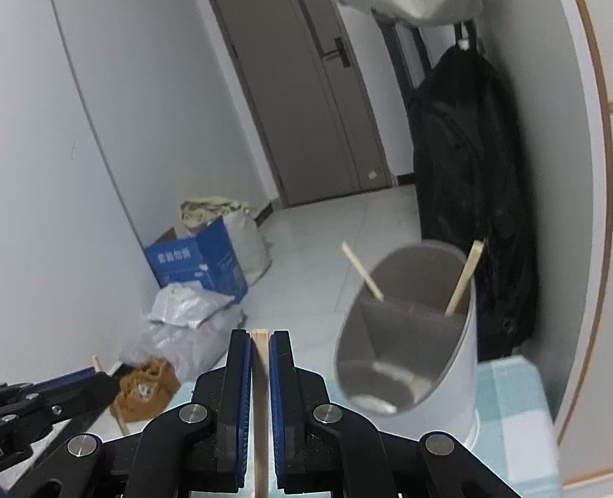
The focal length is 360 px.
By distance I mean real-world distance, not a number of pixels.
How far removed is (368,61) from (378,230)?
45.23 inches

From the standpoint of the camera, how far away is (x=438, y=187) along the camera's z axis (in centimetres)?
40.9

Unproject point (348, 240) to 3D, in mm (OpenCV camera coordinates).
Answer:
(216, -41, 1846)

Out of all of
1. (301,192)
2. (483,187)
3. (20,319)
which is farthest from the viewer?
(301,192)

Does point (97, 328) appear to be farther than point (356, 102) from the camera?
No

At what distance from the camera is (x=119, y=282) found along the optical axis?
127.1 cm

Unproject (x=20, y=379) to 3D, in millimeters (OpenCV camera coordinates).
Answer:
(-855, 408, 792)

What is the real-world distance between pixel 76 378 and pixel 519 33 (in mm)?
464

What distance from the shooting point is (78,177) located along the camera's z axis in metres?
1.13

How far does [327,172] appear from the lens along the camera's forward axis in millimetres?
2562

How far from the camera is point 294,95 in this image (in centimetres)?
236.3

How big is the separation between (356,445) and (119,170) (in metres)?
1.54

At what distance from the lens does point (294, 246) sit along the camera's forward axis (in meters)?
1.98

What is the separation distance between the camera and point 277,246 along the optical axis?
6.733 ft

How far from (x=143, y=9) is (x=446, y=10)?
1.98m

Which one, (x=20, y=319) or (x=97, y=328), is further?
(x=97, y=328)

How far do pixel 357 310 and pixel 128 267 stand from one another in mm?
1270

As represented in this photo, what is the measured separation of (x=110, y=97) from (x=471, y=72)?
1.49 m

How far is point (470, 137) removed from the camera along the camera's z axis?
0.36 meters

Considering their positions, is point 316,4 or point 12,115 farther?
point 316,4

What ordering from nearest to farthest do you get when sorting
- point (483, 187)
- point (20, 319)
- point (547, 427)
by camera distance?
point (547, 427)
point (483, 187)
point (20, 319)

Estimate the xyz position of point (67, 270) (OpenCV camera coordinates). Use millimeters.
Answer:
(-813, 76, 1046)

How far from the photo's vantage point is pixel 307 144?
2503mm
